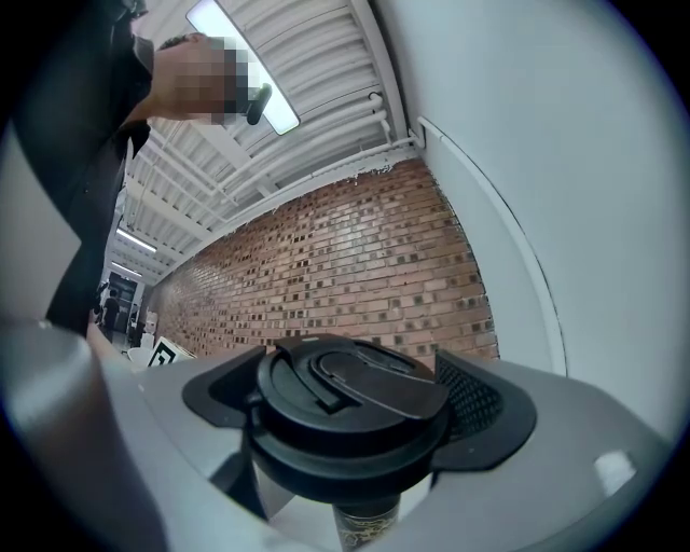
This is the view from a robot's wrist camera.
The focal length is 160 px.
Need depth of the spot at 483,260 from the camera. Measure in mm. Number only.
635
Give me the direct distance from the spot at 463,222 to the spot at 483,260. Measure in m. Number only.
0.261
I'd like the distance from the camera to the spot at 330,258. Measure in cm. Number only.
105.9
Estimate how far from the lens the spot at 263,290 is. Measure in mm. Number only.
1186
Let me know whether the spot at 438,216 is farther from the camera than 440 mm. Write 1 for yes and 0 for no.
1
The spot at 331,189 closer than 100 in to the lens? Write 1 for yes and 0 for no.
1
